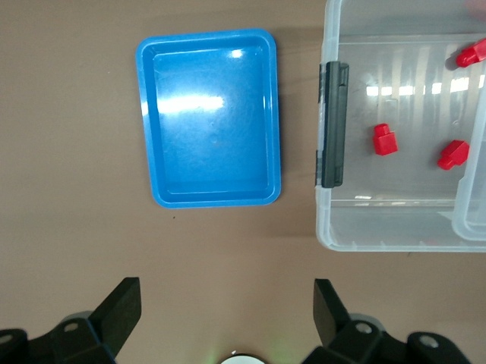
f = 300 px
If only a small patch of counter is free, is the blue tray at (153, 136) the better one to put there rather than the red block at (385, 139)?
Answer:
no
Say someone nudges the blue tray at (153, 136) straight away from the middle of the picture. Would it slide left or right?
Answer:
left
If you had to point to where the blue tray at (153, 136) isn't, would you point right or left of centre?
Answer:
right
Would someone be mistaken to describe the blue tray at (153, 136) as bigger than the clip?
Answer:
no
Suppose the clip moved straight down the image without any sideways drift. Would it end up in the right half of the frame?
Answer:
yes
If the camera turned away from the red block at (385, 139) by mistake, from which edge of the view would the red block at (385, 139) leave, left or right?
Answer:
right
